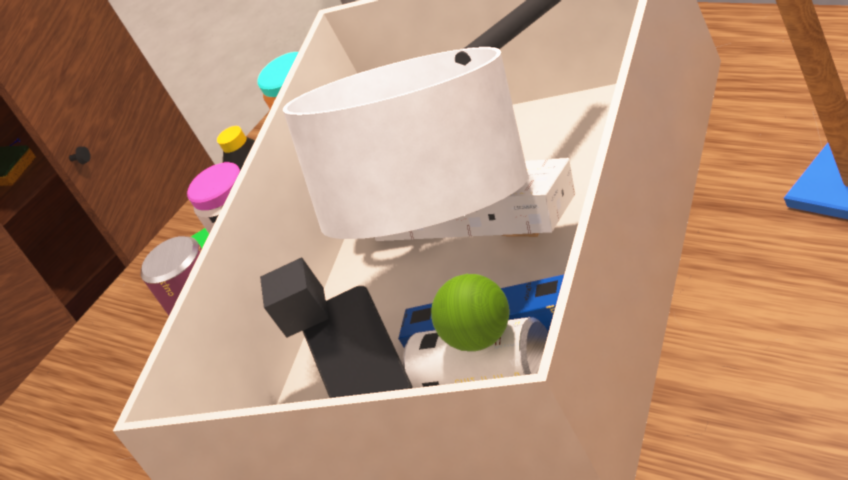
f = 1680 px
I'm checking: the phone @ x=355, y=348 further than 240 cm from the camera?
No
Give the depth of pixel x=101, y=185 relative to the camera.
261 cm
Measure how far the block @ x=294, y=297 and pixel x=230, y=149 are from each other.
37 cm
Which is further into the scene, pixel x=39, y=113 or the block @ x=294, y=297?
Pixel x=39, y=113
